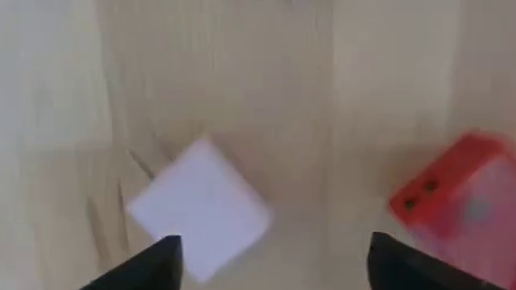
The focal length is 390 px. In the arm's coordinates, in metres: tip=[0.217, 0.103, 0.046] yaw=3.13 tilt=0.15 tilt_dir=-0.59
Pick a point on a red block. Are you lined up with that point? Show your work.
Red block: at (482, 213)
Spot straight below the gripper: (285, 194)
Offset right in the image: about 0.069 m
Offset up in the image: about 0.002 m
Image right, in the arm's axes = (cos(yaw), sin(yaw)) = (cos(3.13), sin(3.13)) = (-1.000, 0.012)
Image up, in the arm's axes = (-sin(yaw), cos(yaw)) = (-0.012, -1.000)
Move = offset right * image right + offset up * image up = 0.069 * (-1.000, 0.012) + 0.002 * (-0.012, -1.000) = (-0.069, -0.001) m
New position = tip + move = (0.217, 0.103) + (-0.069, -0.001) = (0.148, 0.102) m
Length of the move = sqrt((-0.069)^2 + (-0.001)^2) = 0.069 m
Lined up (within 0.02 m)? 0.069 >= 0.02, so no
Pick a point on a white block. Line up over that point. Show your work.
White block: at (202, 207)
Spot straight below the gripper: (285, 194)
Offset right in the image: about -0.031 m
Offset up in the image: about -0.001 m
Image right, in the arm's axes = (cos(yaw), sin(yaw)) = (cos(3.13), sin(3.13)) = (-1.000, 0.012)
Image up, in the arm's axes = (-sin(yaw), cos(yaw)) = (-0.012, -1.000)
Move = offset right * image right + offset up * image up = -0.031 * (-1.000, 0.012) + (-0.001) * (-0.012, -1.000) = (0.031, 0.001) m
New position = tip + move = (0.217, 0.103) + (0.031, 0.001) = (0.248, 0.104) m
Length of the move = sqrt(0.031^2 + 0.001^2) = 0.031 m
Lined up before moving (within 0.02 m)? 0.031 >= 0.02, so no
